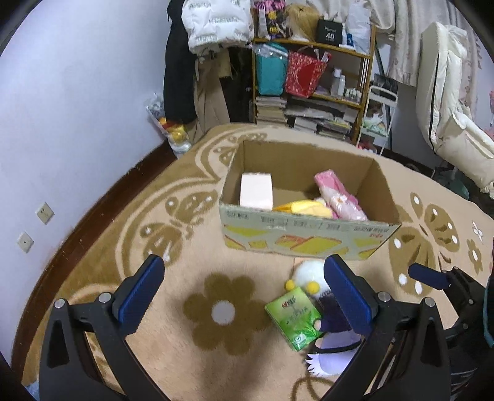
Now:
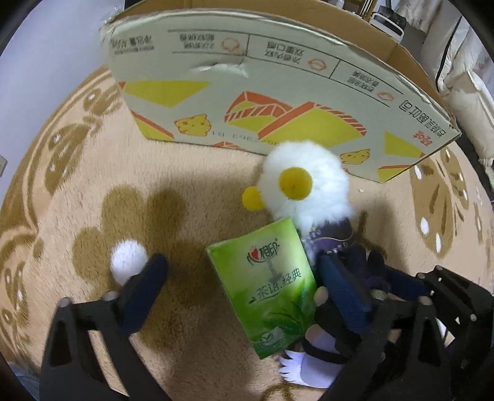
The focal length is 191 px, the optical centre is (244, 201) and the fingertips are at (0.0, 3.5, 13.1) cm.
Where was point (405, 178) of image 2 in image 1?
[383, 251]
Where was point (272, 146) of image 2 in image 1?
[296, 253]
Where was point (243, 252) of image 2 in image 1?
[280, 304]
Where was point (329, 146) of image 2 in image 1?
[325, 249]
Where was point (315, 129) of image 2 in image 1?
[316, 244]
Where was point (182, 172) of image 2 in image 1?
[251, 267]
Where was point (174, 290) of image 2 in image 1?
[250, 323]
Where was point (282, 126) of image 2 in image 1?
[301, 244]
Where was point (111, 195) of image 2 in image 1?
[210, 277]
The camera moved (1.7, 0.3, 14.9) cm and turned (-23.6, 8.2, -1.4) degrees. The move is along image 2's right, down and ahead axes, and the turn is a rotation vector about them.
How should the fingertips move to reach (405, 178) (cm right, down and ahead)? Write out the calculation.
Same point in image 1: (383, 251)
Lens distortion: too large to triangulate
Estimated depth ≈ 17.1 cm
Right of the camera ≈ 20.0 cm
Down from the camera ≈ -2.9 cm
Offset = (right, down, depth) - fingertips = (20.0, -2.9, 17.1) - (0.0, 3.5, 13.1) = (20.0, -6.4, 4.0) cm
Between the fingers? no
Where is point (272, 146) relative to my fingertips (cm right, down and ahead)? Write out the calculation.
Same point in image 1: (296, 253)
Lens distortion: too large to triangulate
Estimated depth ≈ 14.0 cm
Right of the camera ≈ 2.1 cm
Down from the camera ≈ -4.2 cm
Offset = (right, down, depth) - fingertips = (2.1, -4.2, 14.0) - (0.0, 3.5, 13.1) = (2.1, -7.7, 0.9) cm
Between the fingers? no
